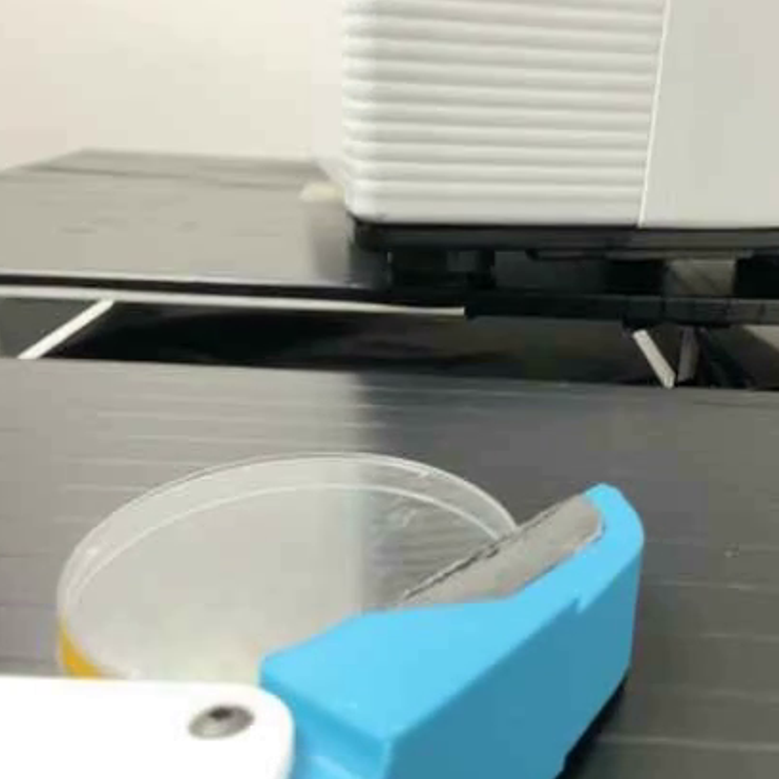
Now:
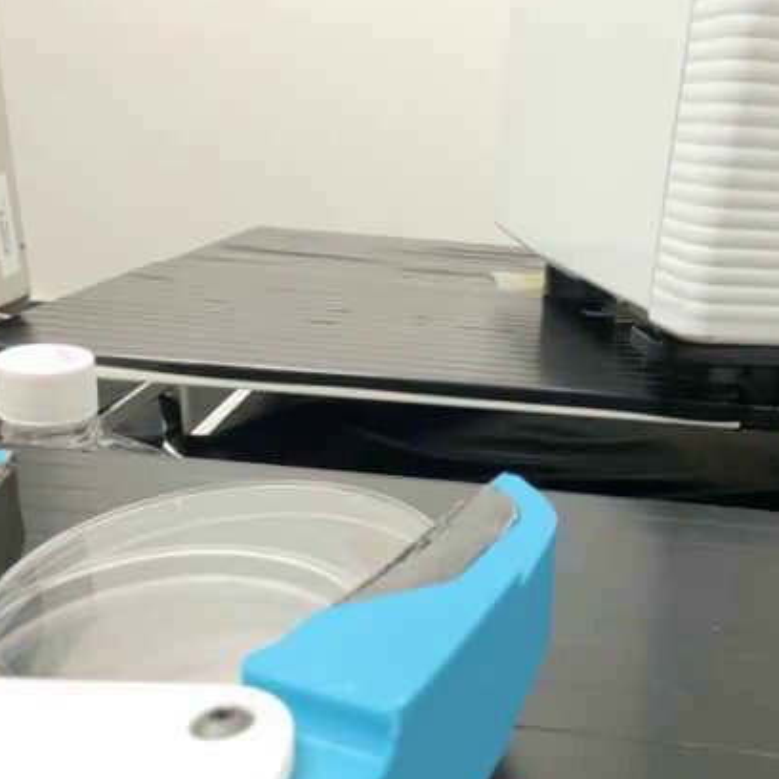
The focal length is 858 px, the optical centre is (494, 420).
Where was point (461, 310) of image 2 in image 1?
[249, 214]
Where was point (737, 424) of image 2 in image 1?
[463, 310]
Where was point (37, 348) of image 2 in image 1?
out of view
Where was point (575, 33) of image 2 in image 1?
out of view
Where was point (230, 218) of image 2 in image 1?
[74, 134]
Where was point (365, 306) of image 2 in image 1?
[147, 212]
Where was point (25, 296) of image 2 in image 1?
out of view
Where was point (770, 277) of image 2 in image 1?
[435, 155]
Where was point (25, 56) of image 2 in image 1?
out of view
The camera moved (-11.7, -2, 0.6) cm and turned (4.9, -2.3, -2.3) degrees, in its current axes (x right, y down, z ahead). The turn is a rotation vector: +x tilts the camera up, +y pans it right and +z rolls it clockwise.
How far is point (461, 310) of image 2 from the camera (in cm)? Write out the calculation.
Same point in image 1: (249, 214)
Lens distortion: small
Corrected for the turn = (249, 214) rotated by (-4.9, 2.3, 2.3) degrees = (296, 283)
Shift in x = 296 - 461 = -165 px
Pixels from centre = 296 - 494 = -198 px
Depth = (focal length * move right - pixels from centre * move ahead) / shift = (858 * (-11.7) - (-198) * 0.6) / (-165) = (-10038.6 - (-118.8)) / (-165) = -9919.8 / (-165) = 60.1 cm
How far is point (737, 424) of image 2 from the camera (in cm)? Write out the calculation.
Same point in image 1: (463, 310)
Lens distortion: small
Corrected for the turn = (463, 310) rotated by (-4.9, 2.3, 2.3) degrees = (501, 384)
Shift in x = 501 - 737 = -236 px
Pixels from centre = 501 - 494 = 7 px
Depth = (focal length * move right - pixels from centre * move ahead) / shift = (858 * (-11.7) - 7 * 0.6) / (-236) = (-10038.6 - 4.2) / (-236) = -10042.8 / (-236) = 42.6 cm
